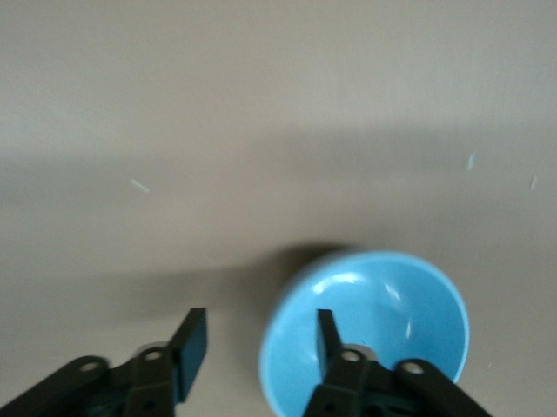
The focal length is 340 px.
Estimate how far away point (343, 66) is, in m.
0.211
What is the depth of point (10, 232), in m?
0.203
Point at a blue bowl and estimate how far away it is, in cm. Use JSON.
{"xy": [395, 306], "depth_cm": 24.2}
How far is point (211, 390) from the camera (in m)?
0.247
